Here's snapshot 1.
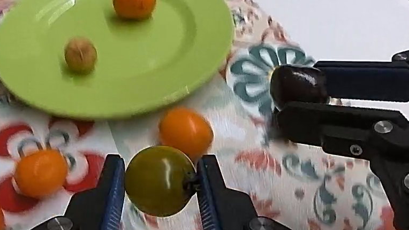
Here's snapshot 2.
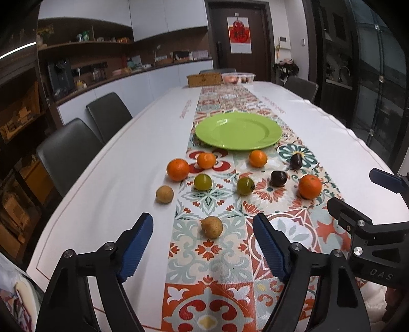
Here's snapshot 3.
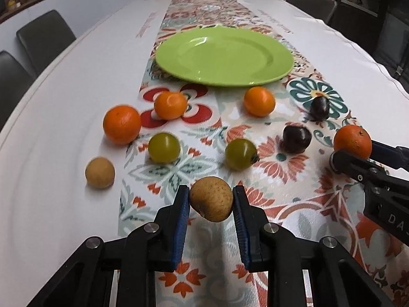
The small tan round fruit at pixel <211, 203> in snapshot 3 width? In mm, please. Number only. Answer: 25
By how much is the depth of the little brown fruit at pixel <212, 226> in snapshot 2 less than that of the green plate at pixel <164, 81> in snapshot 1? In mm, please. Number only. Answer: 70
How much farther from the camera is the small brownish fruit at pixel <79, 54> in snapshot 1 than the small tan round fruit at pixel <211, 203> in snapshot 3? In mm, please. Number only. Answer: 145
